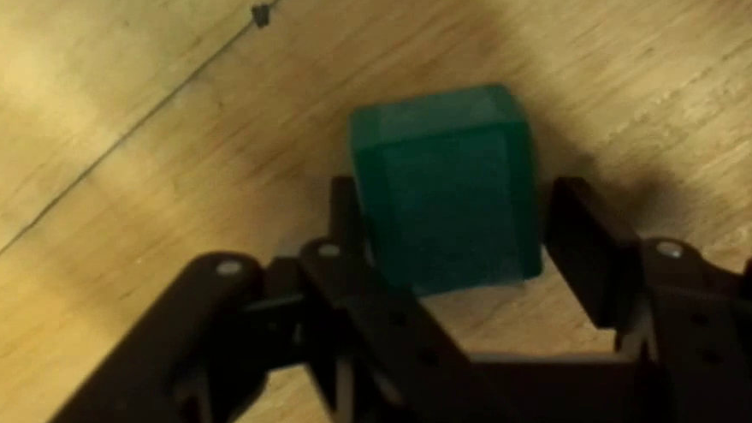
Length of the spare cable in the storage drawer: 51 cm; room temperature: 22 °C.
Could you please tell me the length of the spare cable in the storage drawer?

51 cm

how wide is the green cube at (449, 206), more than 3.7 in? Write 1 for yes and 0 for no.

0

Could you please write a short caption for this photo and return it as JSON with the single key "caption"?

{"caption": "A green block between the dark jaws of a gripper over a wooden surface"}

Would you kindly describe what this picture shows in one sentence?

A close view from a gripper shows a green block between two dark jaws above a light wooden surface with a thin dark line drawn on it.

